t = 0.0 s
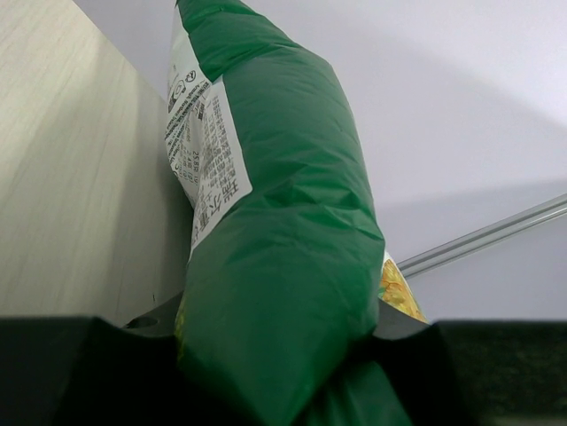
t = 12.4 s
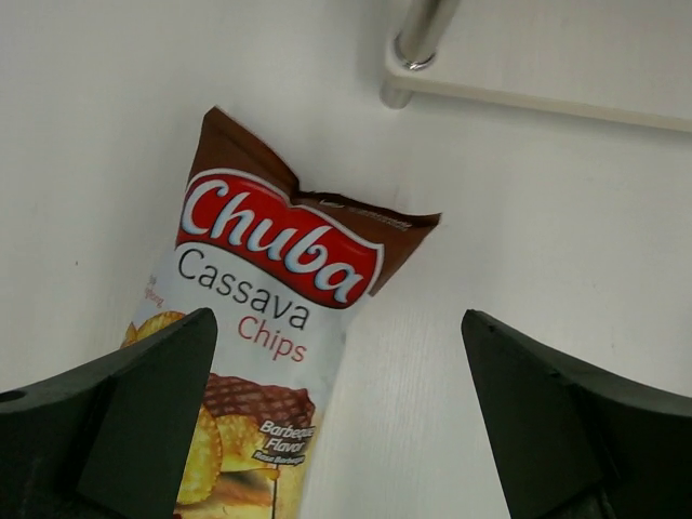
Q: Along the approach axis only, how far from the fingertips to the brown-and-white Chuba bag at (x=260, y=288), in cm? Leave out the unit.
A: 6.5
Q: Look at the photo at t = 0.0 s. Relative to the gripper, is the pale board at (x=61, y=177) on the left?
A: yes
